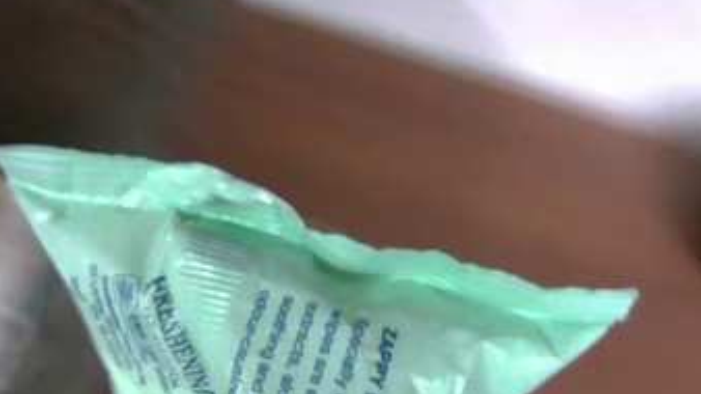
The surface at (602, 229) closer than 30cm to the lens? No
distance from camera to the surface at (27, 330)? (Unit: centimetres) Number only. 42.2
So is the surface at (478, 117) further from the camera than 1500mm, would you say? No
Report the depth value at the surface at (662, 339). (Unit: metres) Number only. 0.554
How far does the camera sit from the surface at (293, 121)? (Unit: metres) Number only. 0.598
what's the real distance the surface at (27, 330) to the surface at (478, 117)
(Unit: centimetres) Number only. 41.7
